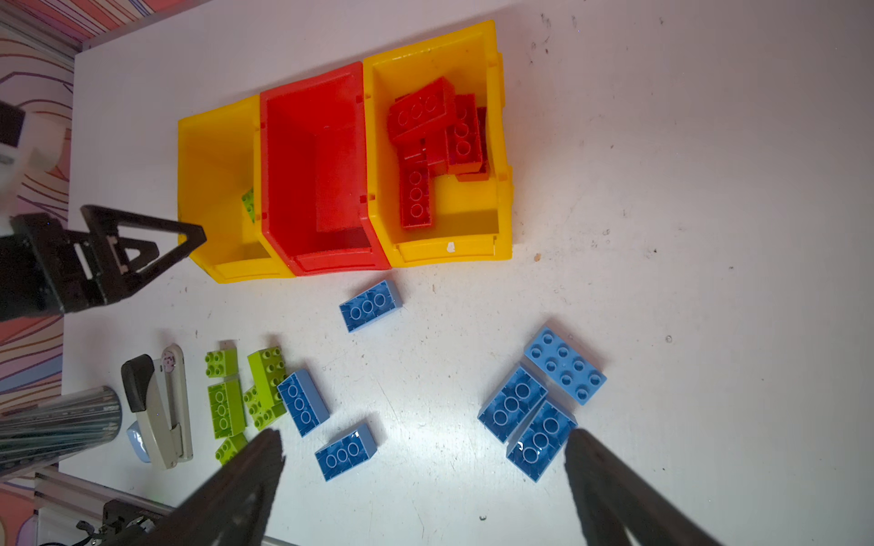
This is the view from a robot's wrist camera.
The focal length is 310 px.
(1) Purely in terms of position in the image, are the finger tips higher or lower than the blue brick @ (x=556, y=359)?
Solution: The finger tips are lower in the image.
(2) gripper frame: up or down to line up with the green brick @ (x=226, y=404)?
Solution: Move the gripper down.
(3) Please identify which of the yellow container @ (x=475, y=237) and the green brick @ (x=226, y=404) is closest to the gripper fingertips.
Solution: It would be the yellow container.
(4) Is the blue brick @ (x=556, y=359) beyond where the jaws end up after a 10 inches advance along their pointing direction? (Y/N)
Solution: N.
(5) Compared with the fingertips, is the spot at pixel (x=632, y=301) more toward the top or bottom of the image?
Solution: The spot at pixel (x=632, y=301) is closer to the top edge than the fingertips.
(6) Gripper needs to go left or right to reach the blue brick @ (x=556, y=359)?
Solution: Right, as far as I can tell.
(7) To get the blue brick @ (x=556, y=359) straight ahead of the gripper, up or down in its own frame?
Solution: You'd move down.
